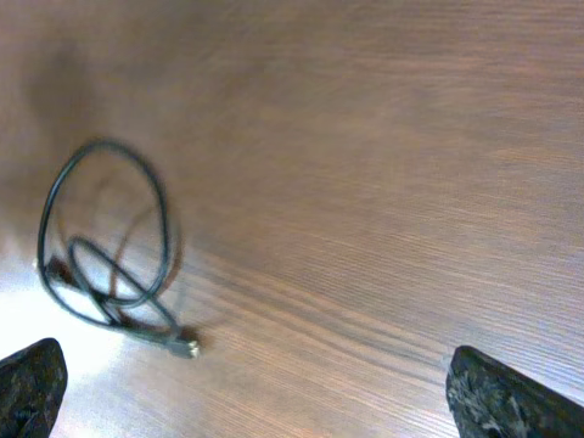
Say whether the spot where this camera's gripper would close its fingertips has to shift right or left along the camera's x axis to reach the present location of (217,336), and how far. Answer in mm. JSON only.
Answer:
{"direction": "left", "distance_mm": 48}

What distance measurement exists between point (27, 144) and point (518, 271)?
0.409 metres

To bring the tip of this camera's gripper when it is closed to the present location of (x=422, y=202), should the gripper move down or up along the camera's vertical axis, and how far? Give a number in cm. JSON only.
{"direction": "up", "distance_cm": 4.4}

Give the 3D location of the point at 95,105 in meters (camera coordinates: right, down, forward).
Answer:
(-0.167, -0.097, 0.322)

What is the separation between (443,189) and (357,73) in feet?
0.285

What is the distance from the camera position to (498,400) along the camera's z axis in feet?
0.263

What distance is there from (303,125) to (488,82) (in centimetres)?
10.7

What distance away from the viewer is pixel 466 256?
0.755 feet

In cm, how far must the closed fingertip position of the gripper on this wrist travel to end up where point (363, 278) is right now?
16.5

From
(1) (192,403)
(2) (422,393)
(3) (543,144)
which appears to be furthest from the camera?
(1) (192,403)

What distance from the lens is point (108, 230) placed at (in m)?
0.323

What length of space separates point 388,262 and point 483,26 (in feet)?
0.462

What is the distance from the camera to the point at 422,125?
0.770ft

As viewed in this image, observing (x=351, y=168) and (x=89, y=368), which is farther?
(x=89, y=368)

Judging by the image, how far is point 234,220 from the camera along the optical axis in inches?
11.04

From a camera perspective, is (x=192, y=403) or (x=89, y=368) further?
(x=89, y=368)

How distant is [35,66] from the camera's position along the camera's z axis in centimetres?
34.6

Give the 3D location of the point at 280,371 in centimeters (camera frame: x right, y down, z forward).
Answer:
(-0.8, 10.6, 27.4)

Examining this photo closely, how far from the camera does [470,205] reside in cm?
22.8

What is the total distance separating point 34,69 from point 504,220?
400 mm

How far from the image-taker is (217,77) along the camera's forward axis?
280mm

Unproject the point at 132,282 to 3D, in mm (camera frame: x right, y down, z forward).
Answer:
(-132, 53, 316)

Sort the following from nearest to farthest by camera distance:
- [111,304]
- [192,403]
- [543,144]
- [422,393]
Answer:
[543,144]
[422,393]
[192,403]
[111,304]

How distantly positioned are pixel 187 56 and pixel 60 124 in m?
0.145

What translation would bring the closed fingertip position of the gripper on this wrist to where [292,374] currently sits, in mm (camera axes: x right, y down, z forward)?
(8, 71, 176)

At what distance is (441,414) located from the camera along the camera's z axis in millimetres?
239
